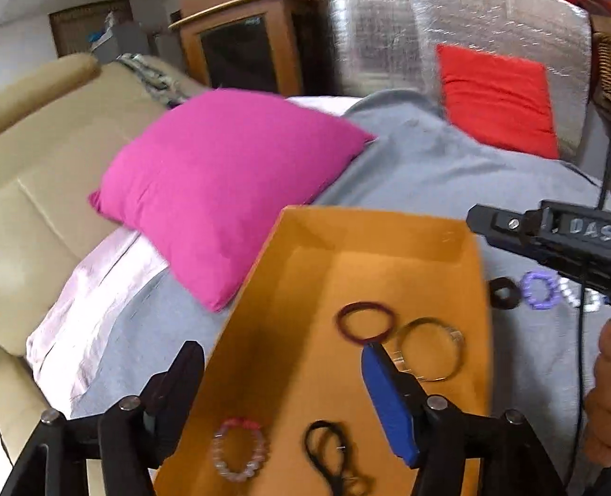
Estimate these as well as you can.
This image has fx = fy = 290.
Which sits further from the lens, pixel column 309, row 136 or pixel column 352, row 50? pixel column 352, row 50
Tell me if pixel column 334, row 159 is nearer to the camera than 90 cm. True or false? true
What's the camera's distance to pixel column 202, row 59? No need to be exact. 82 cm
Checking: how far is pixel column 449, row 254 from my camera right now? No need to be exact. 28 cm
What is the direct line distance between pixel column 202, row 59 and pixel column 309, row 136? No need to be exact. 76 cm
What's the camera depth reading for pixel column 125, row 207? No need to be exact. 35 cm
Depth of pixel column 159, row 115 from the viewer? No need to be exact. 61 cm
